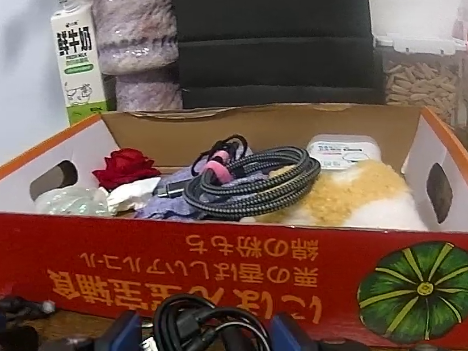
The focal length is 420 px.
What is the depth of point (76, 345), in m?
0.095
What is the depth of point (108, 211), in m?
0.283
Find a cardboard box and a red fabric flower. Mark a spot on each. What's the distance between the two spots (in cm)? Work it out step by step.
Cardboard box: pixel (405, 286), depth: about 16.9 cm
Red fabric flower: pixel (128, 165), depth: about 37.7 cm
Gap in the image plane: about 17.6 cm
Depth gap = 37.7 - 16.9 = 20.8 cm
Total distance = sqrt(gap in the image plane^2 + depth gap^2) = sqrt(17.6^2 + 20.8^2) = 27.2 cm
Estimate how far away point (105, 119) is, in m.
0.429
